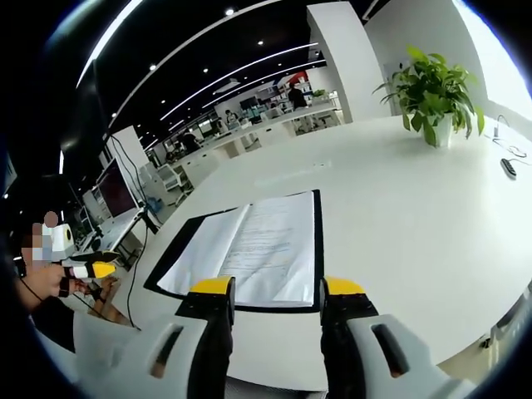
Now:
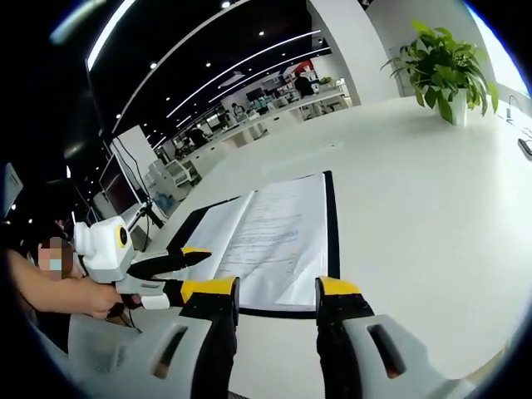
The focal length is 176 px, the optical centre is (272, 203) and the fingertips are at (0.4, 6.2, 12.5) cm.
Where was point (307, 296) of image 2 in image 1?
[299, 294]
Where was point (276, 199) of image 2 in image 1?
[270, 213]
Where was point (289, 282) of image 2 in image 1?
[283, 283]
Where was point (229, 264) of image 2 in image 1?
[229, 269]
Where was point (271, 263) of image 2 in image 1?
[267, 269]
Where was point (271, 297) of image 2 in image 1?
[269, 295]
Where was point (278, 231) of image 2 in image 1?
[273, 242]
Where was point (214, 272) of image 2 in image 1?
[215, 276]
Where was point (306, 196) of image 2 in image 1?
[296, 212]
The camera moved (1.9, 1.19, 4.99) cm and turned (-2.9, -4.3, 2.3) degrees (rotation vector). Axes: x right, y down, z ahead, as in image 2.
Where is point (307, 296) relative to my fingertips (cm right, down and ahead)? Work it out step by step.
Match in image 1: (299, 294)
Lens distortion: too large to triangulate
Depth by eye ≈ 17.5 cm
Right of the camera ≈ 3.8 cm
Down from the camera ≈ 10.5 cm
From the fingertips = (right, down, depth) - fingertips = (3.8, 10.5, 17.5) - (0.4, 6.2, 12.5) = (3.4, 4.3, 5.0) cm
Is that point where the fingertips would close? no
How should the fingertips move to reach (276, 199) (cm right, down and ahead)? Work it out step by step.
Match in image 1: (270, 213)
Lens distortion: small
Corrected for the turn = (270, 213) rotated by (2.9, 4.3, -2.3) degrees = (283, 204)
Parallax in x = 283 - 276 = 7 px, too small to triangulate
Depth by eye ≈ 38.0 cm
Right of the camera ≈ 0.7 cm
Down from the camera ≈ -0.9 cm
From the fingertips = (right, down, depth) - fingertips = (0.7, -0.9, 38.0) - (0.4, 6.2, 12.5) = (0.3, -7.1, 25.5) cm
Is that point where the fingertips would close? no
